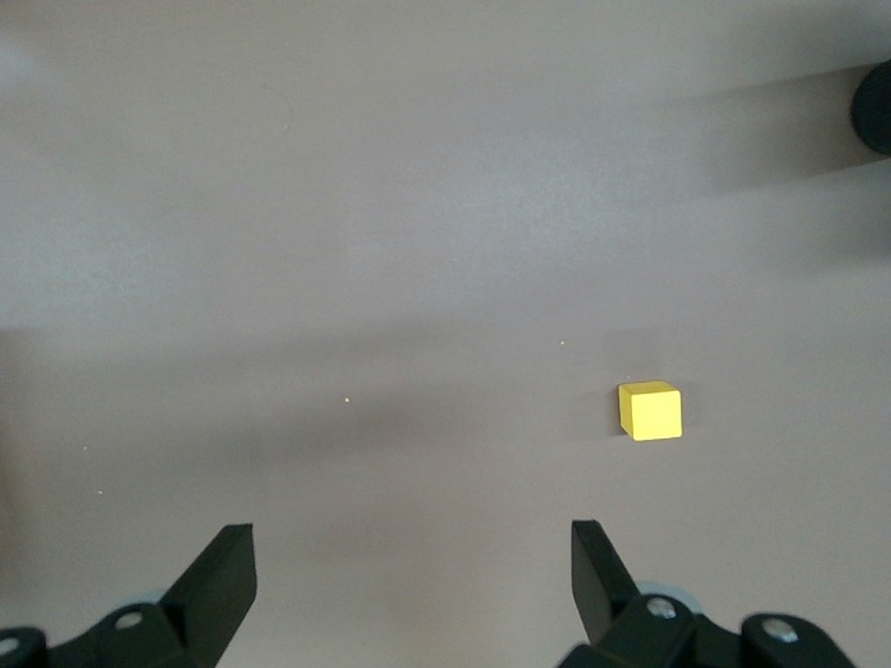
Query: Where's the yellow block relative to the claw, left or right? Answer in a sentence.
Result: To center on the yellow block, the arm must translate right.
Query: In the direction the fingers point, how far is the yellow block ahead of the jaws? [centimetres] A rough figure will do. Answer in a sentence.
Result: Counting only the direction the gripper points, the yellow block is ahead of the jaw tips by 38 cm.
